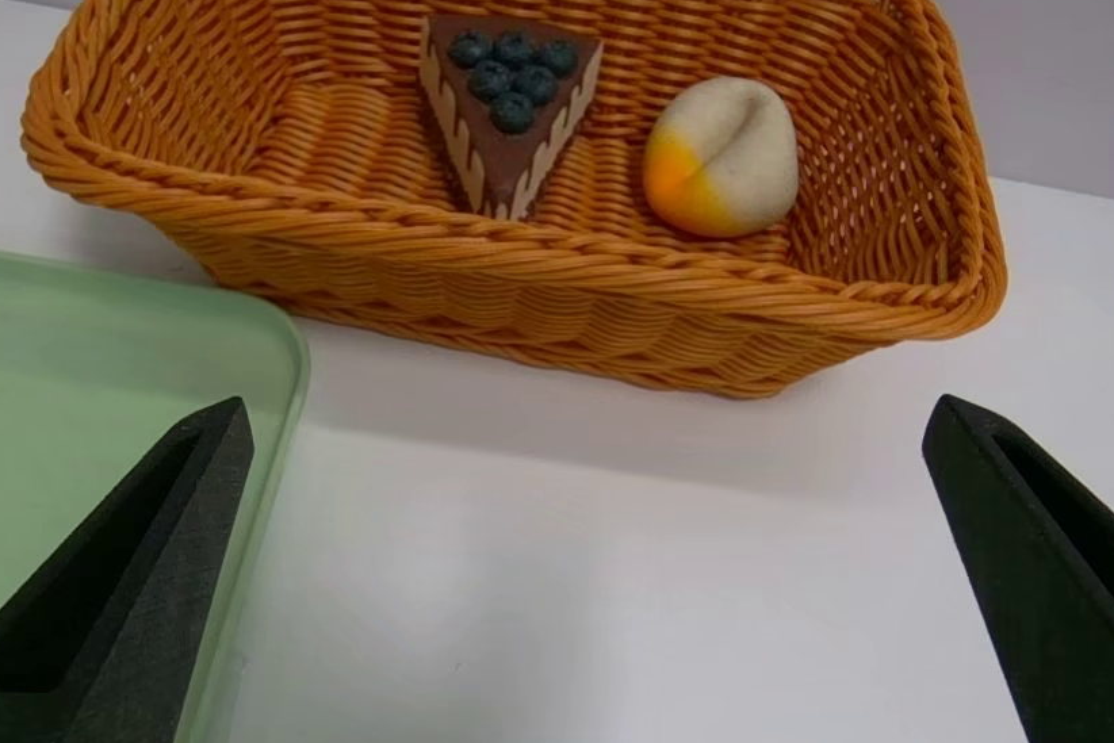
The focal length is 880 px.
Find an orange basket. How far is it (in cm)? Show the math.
Position in the image: (584, 268)
Endpoints: (48, 184), (990, 184)
Size in the image = 990 - 48 = 942 px
True size ≈ 28.7 cm
Distance from the camera = focal length × true size / size in the image = 880 × 28.7 / 942 = 26.8 cm
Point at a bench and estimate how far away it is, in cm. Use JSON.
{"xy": [502, 647], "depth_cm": 27.4}
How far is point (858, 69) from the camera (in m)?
0.353
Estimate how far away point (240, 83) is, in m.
0.350
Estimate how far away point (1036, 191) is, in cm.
43.1
